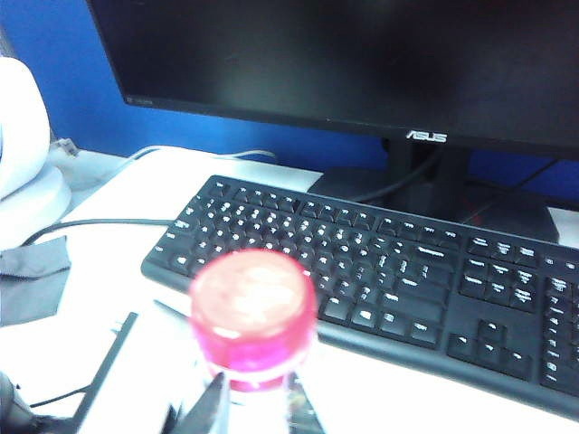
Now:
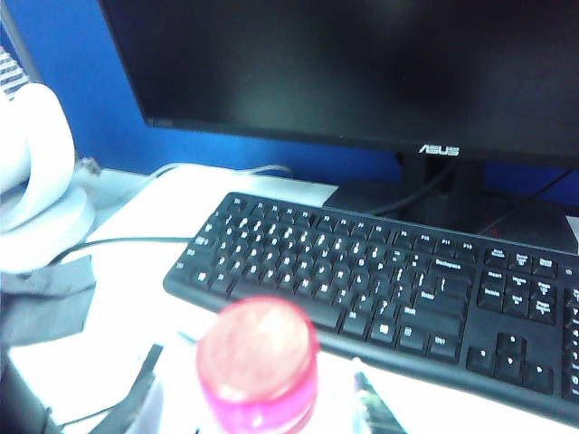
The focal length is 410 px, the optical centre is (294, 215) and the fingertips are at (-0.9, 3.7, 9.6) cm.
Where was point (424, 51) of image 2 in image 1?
[413, 35]
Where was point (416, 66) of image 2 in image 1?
[405, 50]
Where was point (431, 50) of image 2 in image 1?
[420, 33]
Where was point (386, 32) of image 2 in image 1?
[373, 18]
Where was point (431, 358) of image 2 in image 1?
[411, 343]
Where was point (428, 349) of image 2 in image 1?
[409, 335]
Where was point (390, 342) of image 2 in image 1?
[371, 327]
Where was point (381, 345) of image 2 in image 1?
[362, 331]
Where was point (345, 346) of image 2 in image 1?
[325, 331]
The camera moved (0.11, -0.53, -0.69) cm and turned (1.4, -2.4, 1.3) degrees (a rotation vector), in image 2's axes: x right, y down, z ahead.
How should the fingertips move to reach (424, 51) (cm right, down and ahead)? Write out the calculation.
Same point in image 1: (413, 35)
Lens distortion: small
Corrected for the turn = (413, 35) rotated by (-1.4, 2.4, -1.3) degrees = (426, 42)
Shift in y = 42 − 51 = -9 px, too small to triangulate
Depth by eye ≈ 29.2 cm
Right of the camera = (x − centre x) × depth ÷ focal length = (424 − 294) × 29.2 ÷ 410 = 9.3 cm
Down from the camera = (y − centre y) × depth ÷ focal length = (51 − 215) × 29.2 ÷ 410 = -11.7 cm
From the fingertips = (right, down, depth) − fingertips = (9.3, -11.7, 29.2) − (-0.9, 3.7, 9.6) = (10.2, -15.4, 19.6) cm
Is that point where the fingertips would close? no
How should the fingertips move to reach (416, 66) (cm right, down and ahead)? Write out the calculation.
Same point in image 1: (405, 50)
Lens distortion: small
Corrected for the turn = (405, 50) rotated by (-1.4, 2.4, -1.3) degrees = (419, 57)
Shift in y = 57 − 66 = -9 px, too small to triangulate
Depth by eye ≈ 30.1 cm
Right of the camera = (x − centre x) × depth ÷ focal length = (416 − 294) × 30.1 ÷ 410 = 9.0 cm
Down from the camera = (y − centre y) × depth ÷ focal length = (66 − 215) × 30.1 ÷ 410 = -10.9 cm
From the fingertips = (right, down, depth) − fingertips = (9.0, -10.9, 30.1) − (-0.9, 3.7, 9.6) = (9.9, -14.6, 20.5) cm
Is that point where the fingertips would close? no
